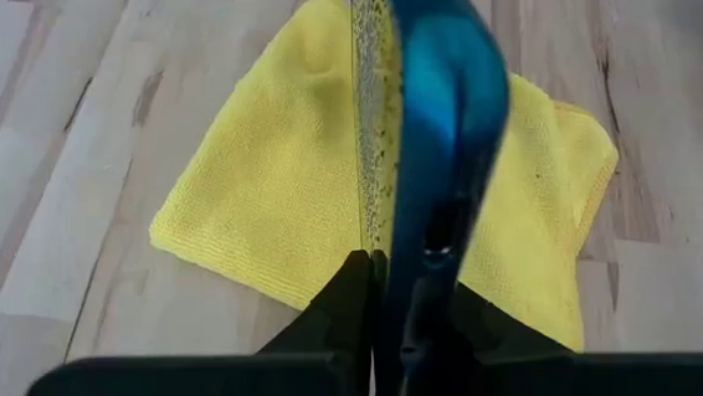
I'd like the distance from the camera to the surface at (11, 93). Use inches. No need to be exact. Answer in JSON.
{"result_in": 10}
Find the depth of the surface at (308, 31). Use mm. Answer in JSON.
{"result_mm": 237}
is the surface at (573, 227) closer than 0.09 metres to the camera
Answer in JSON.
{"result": false}
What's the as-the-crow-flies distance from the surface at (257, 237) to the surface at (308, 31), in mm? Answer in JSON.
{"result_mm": 125}
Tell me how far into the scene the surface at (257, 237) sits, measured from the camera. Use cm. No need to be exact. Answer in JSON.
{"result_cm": 20}
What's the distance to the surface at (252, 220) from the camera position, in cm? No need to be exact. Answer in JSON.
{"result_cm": 20}
